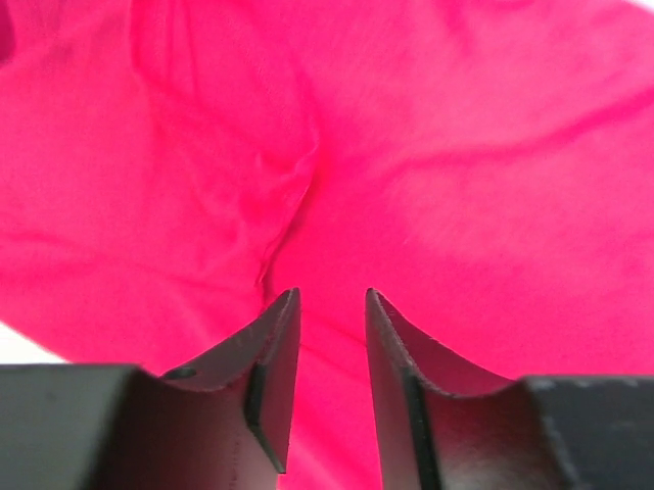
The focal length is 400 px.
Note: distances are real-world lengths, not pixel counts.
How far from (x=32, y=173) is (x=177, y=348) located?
124 mm

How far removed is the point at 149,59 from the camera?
214mm

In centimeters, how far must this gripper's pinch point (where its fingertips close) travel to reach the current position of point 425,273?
8.1

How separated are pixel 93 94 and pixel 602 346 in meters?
0.300

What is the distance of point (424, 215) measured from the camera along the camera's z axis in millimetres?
210

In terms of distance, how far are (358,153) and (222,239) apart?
0.086 meters

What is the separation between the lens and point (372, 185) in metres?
0.210

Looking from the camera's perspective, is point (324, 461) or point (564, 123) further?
point (324, 461)

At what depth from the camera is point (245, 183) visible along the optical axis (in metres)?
0.215

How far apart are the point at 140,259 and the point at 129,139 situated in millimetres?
65

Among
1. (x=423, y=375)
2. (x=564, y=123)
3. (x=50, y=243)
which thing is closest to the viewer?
(x=423, y=375)

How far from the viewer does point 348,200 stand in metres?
0.212

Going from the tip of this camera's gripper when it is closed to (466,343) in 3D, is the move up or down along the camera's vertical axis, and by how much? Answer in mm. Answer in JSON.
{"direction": "down", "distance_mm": 31}

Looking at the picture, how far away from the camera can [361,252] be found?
0.704 feet

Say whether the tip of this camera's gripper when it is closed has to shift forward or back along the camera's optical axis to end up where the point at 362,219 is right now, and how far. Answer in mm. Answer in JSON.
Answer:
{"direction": "forward", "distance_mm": 63}

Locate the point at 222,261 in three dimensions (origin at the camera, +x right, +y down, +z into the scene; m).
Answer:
(-0.061, 0.006, 0.219)

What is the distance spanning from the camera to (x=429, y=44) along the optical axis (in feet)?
0.659

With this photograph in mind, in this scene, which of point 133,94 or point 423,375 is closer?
point 423,375

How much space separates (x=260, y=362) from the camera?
81 mm

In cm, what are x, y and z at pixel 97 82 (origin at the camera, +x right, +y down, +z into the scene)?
(-12.6, -9.0, 21.1)

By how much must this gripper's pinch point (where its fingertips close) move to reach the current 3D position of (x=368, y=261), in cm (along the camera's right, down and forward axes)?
(1.9, -1.2, 6.5)

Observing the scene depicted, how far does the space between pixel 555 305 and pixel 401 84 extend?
14.0cm

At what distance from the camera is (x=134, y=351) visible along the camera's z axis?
0.755 ft

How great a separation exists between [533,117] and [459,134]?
0.037 m

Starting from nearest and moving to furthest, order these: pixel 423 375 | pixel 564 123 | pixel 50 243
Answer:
pixel 423 375
pixel 564 123
pixel 50 243

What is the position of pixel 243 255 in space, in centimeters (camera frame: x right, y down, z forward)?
(-4.9, 0.2, 21.7)
